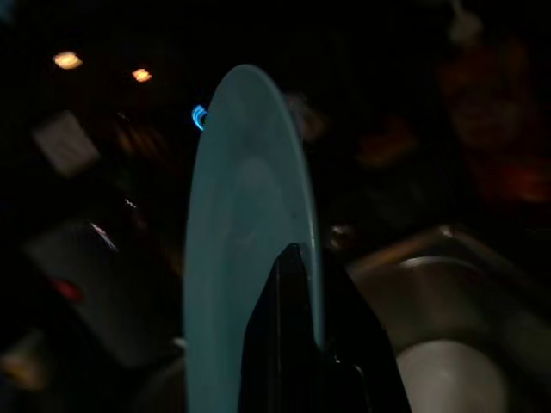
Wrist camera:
Q1. Kindly provide the distance between point (331, 360) and point (263, 226). (Unit: cm)
A1. approximately 9.6 centimetres

Q2. Depth to point (52, 243), please. (Unit: cm)
A2. approximately 46.7 centimetres

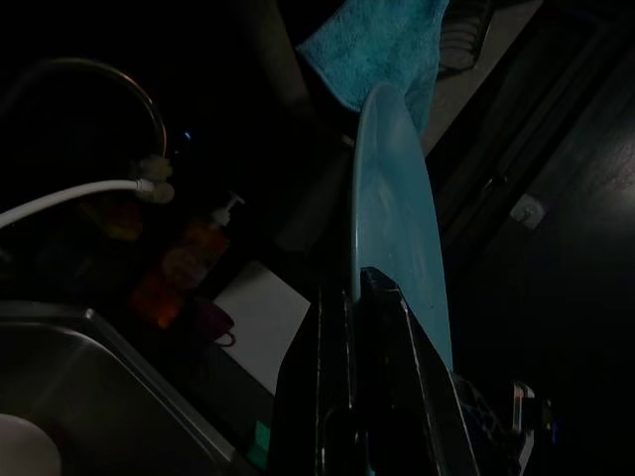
Q3. Kindly provide the distance between point (223, 222) and point (543, 131). (Unit: cm)
A3. approximately 79.9 centimetres

Q4. Depth to point (402, 309), please. (Unit: cm)
A4. approximately 8.0 centimetres

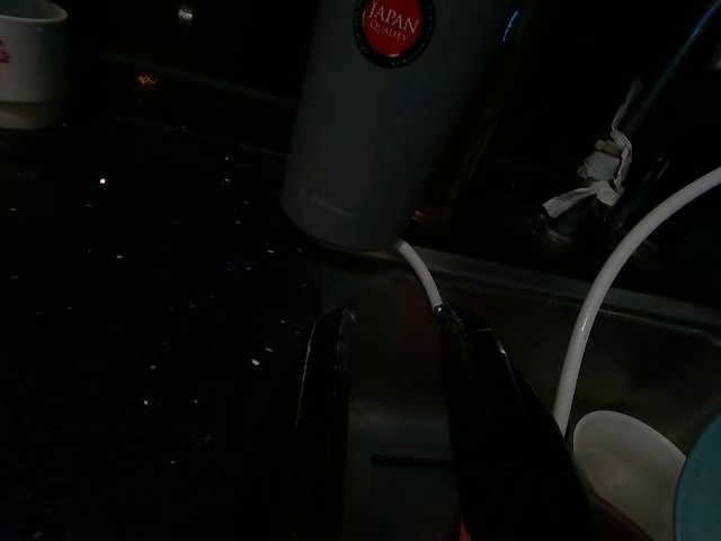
Q5. Kindly provide the distance between point (590, 302) and point (140, 143). (Unit: cm)
A5. approximately 36.5 centimetres

Q6. Depth to point (428, 45), please. (Unit: cm)
A6. approximately 26.6 centimetres

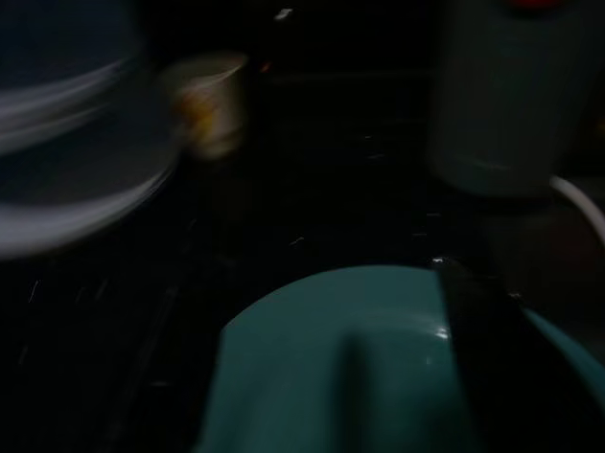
Q7. Kindly provide the distance between point (54, 237) and point (209, 94). (Unit: cm)
A7. approximately 17.7 centimetres

Q8. Depth to point (224, 143), please. (Unit: cm)
A8. approximately 38.5 centimetres

